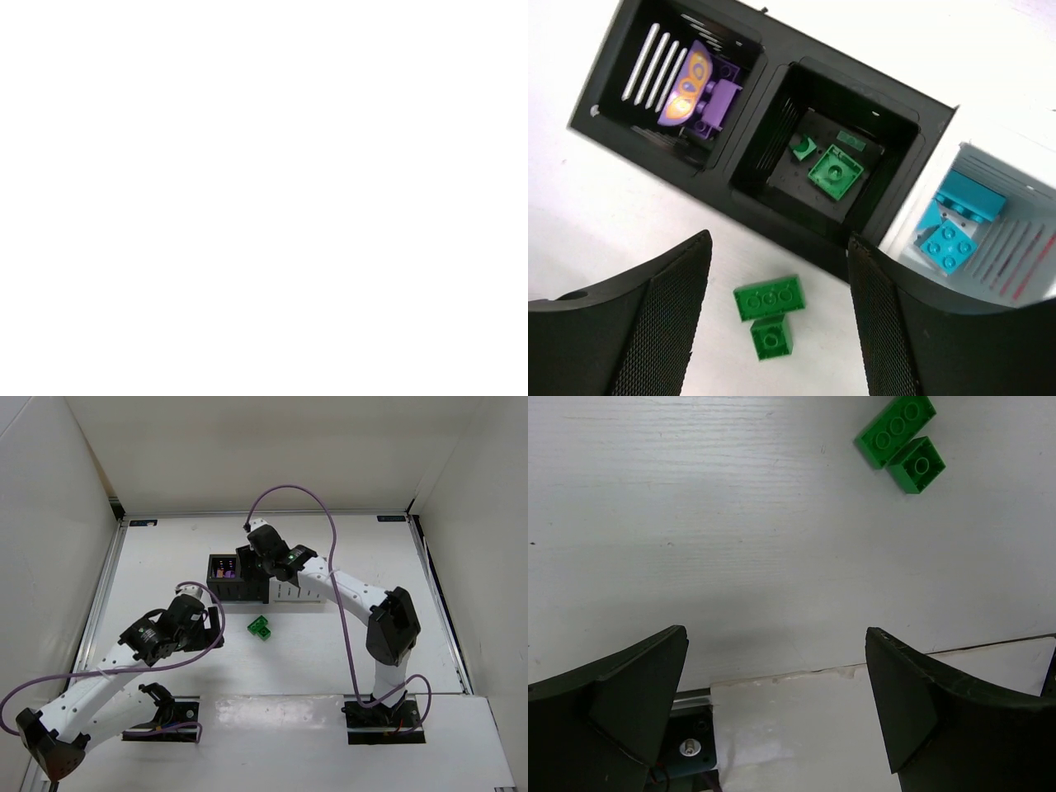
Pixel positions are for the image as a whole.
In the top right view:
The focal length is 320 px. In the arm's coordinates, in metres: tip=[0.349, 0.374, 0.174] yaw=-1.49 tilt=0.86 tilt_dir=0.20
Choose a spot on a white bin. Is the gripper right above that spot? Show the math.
White bin: at (1023, 165)
Where the gripper would land: (787, 231)
Gap right in the picture ≈ 0.118 m
Gap up in the picture ≈ 0.037 m
Picture right, in the arm's axes = (cos(yaw), sin(yaw)) = (cos(-1.49), sin(-1.49)) = (0.081, -0.997)
Picture up, in the arm's axes = (-sin(yaw), cos(yaw)) = (0.997, 0.081)
Move = gap right · picture right + gap up · picture up = 0.118 · (0.081, -0.997) + 0.037 · (0.997, 0.081) = (0.046, -0.115) m
Goal = tip + move = (0.349, 0.374) + (0.046, -0.115) = (0.395, 0.259) m
Length of the move = √(0.046² + (-0.115)²) = 0.124 m
Lined up (within 0.02 m)? 0.124 ≥ 0.02, so no
